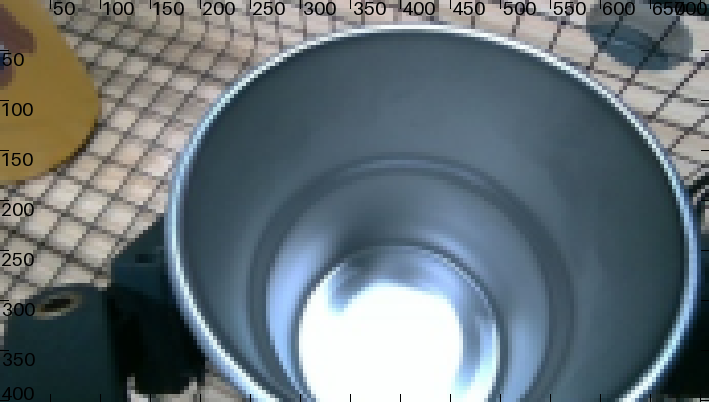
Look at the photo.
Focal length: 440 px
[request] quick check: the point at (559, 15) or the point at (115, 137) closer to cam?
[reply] The point at (115, 137).
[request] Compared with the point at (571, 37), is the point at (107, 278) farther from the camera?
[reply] No.
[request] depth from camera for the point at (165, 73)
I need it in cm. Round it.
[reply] 19 cm.
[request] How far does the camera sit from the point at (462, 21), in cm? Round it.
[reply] 21 cm.
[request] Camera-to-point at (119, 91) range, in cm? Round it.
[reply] 19 cm.
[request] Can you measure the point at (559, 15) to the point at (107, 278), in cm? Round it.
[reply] 23 cm.
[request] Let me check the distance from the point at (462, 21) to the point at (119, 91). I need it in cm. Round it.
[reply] 16 cm.
